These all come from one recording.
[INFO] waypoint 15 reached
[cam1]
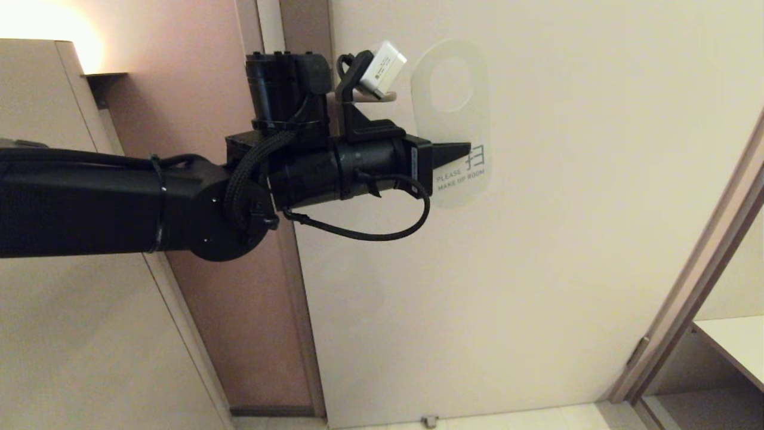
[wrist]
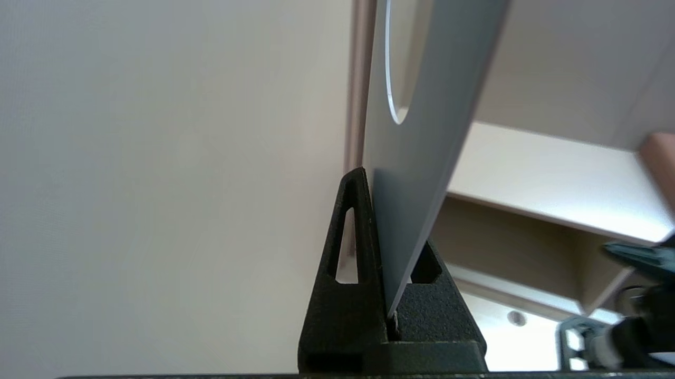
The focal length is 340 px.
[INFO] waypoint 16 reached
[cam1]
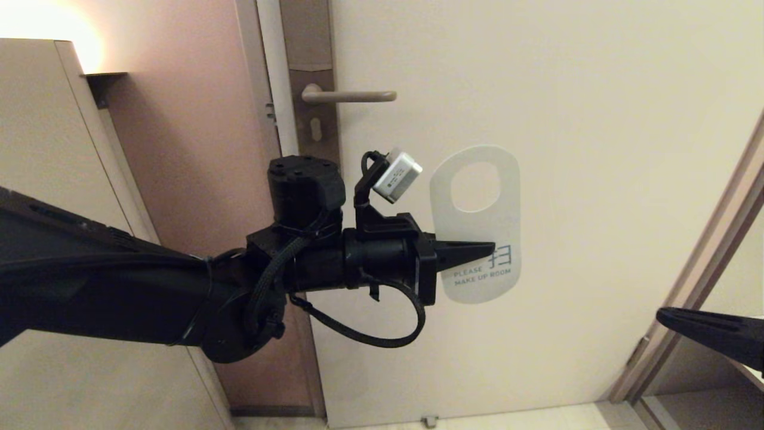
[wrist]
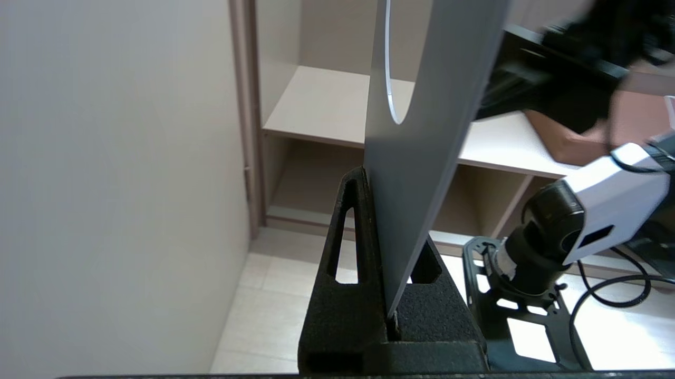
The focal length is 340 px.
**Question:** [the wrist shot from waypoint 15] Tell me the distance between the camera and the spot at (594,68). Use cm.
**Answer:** approximately 105.6 cm

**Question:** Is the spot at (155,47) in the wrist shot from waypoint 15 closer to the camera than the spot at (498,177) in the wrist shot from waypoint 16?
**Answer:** yes

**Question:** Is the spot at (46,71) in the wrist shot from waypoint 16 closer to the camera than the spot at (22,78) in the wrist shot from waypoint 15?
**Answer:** no

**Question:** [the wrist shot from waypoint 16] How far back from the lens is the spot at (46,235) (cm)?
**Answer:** approximately 32.1 cm

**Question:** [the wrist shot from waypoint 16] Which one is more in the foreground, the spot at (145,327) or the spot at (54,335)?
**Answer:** the spot at (54,335)

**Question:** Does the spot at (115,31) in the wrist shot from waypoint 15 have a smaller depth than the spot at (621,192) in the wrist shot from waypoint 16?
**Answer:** yes

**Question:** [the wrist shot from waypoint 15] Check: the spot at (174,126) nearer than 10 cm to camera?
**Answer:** no

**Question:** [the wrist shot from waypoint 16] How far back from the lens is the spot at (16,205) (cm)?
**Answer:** approximately 28.8 cm

